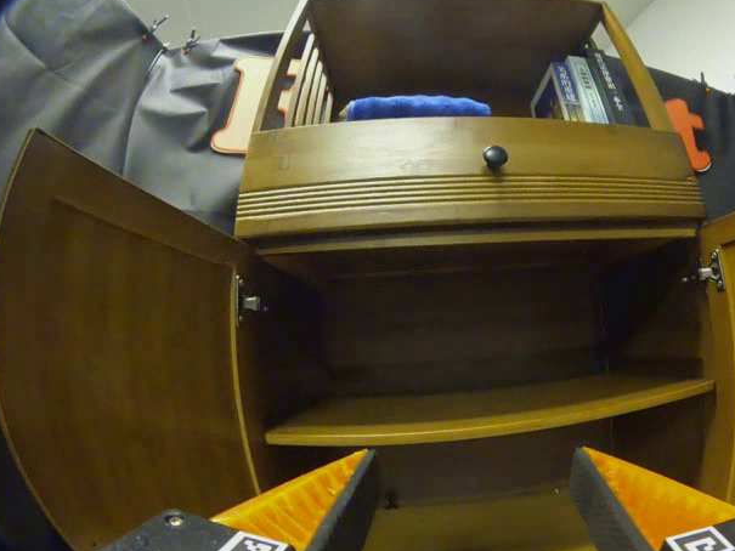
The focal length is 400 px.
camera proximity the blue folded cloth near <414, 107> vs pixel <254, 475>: Pixel <254, 475>
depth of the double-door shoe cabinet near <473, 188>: 0.368m
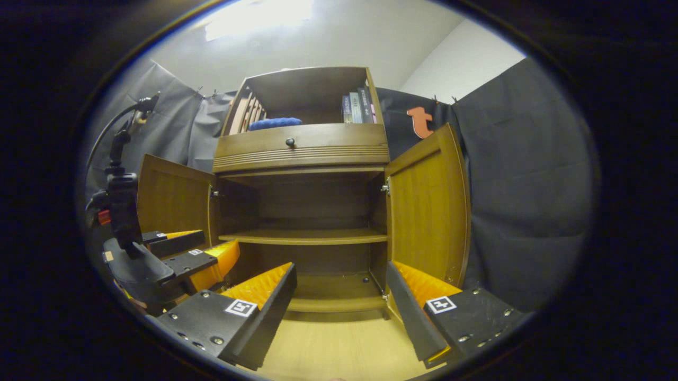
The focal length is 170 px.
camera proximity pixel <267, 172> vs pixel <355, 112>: Pixel <267, 172>
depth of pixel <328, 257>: 0.758m
